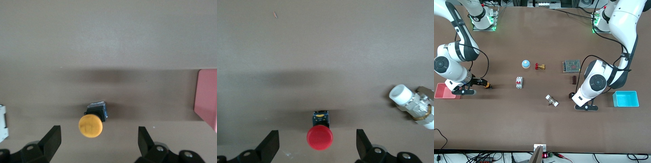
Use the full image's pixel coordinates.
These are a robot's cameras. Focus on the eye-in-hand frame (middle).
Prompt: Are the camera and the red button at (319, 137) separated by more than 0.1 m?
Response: yes

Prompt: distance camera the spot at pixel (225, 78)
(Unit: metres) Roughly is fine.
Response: Maybe 0.26 m.

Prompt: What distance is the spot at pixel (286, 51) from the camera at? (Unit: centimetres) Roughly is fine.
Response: Approximately 25 cm.

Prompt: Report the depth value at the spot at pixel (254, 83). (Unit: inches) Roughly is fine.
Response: Roughly 10 in from the viewpoint.

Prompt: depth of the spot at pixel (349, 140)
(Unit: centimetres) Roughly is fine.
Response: Maybe 28 cm.

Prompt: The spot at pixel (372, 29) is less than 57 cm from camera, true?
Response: yes

